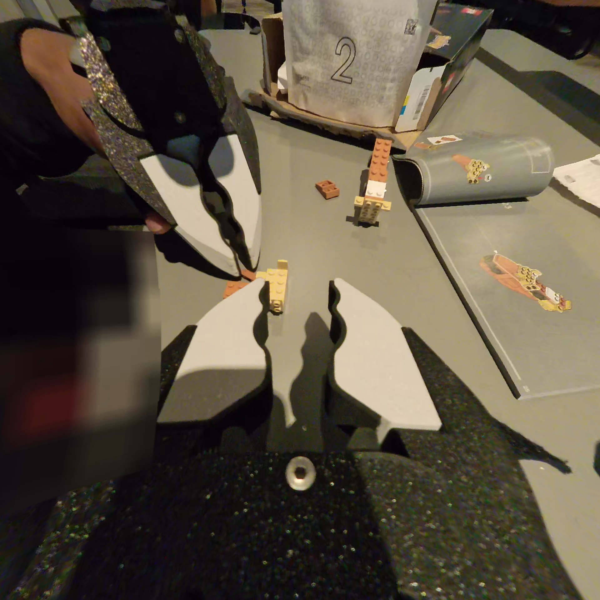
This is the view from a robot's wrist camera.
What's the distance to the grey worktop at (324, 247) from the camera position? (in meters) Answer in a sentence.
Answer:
In camera coordinates, the grey worktop at (324, 247) has a depth of 0.231 meters.
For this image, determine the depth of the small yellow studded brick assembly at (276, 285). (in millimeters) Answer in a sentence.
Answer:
From the viewpoint of this photo, the small yellow studded brick assembly at (276, 285) is 190 millimeters away.
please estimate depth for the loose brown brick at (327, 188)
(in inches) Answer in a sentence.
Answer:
Along the camera's viewing axis, the loose brown brick at (327, 188) is 10.5 inches out.
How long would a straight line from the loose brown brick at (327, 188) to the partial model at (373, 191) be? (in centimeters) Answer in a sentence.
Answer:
As the crow flies, the loose brown brick at (327, 188) to the partial model at (373, 191) is 6.0 centimeters.
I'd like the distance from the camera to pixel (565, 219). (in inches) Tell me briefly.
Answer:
The distance from the camera to pixel (565, 219) is 10.1 inches.
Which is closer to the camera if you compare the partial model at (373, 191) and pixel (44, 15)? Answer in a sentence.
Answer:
When the partial model at (373, 191) and pixel (44, 15) are compared by distance to the camera, the closer is the partial model at (373, 191).
